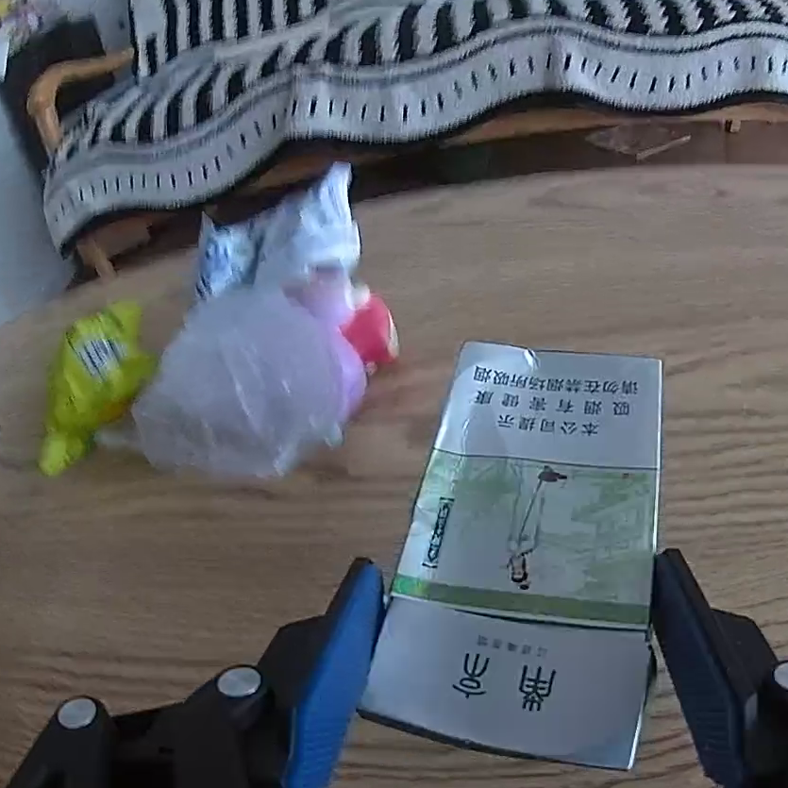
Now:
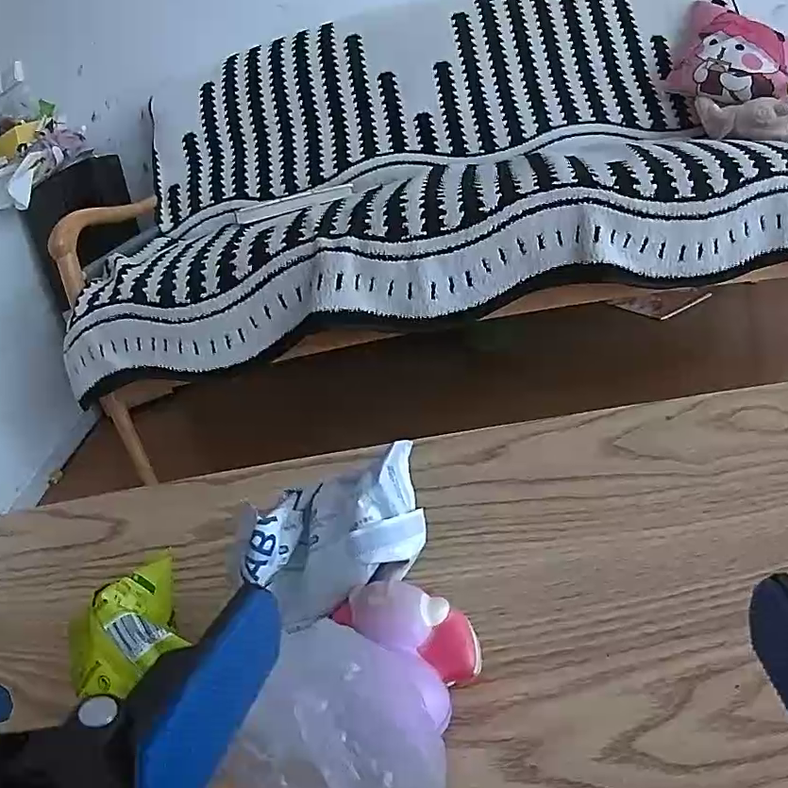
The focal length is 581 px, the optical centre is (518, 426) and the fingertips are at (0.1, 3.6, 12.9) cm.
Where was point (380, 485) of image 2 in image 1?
[319, 200]
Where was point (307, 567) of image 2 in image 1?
[255, 281]
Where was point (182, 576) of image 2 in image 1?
[149, 316]
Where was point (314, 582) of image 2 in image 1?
[259, 290]
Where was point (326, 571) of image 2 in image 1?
[268, 278]
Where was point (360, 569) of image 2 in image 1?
[297, 271]
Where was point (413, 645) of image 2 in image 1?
[336, 323]
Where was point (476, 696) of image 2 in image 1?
[392, 383]
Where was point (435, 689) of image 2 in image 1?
[352, 363]
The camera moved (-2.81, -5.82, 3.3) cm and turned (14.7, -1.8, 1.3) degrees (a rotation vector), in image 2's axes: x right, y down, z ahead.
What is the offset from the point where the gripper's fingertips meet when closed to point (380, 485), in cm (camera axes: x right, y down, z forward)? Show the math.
Match in image 1: (319, 200)
Lens distortion: too large to triangulate
Estimated depth ≈ 21.8 cm
Right of the camera = (x - centre x) · depth / focal length = (380 - 518) · 21.8 / 581 = -5.2 cm
Down from the camera = (y - centre y) · depth / focal length = (485 - 426) · 21.8 / 581 = 2.2 cm
From the fingertips = (right, down, depth) - fingertips = (-5.2, 2.2, 21.8) - (0.1, 3.6, 12.9) = (-5.3, -1.4, 8.9) cm
If I closed now, would that point be between the fingertips? no
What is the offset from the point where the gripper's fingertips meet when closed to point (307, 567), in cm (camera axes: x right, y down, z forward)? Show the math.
Match in image 1: (255, 281)
Lens distortion: too large to triangulate
Estimated depth ≈ 21.3 cm
Right of the camera ≈ -8.3 cm
Down from the camera ≈ 5.6 cm
From the fingertips = (right, down, depth) - fingertips = (-8.3, 5.6, 21.3) - (0.1, 3.6, 12.9) = (-8.4, 2.0, 8.4) cm
If I closed now, would that point be between the fingertips? no
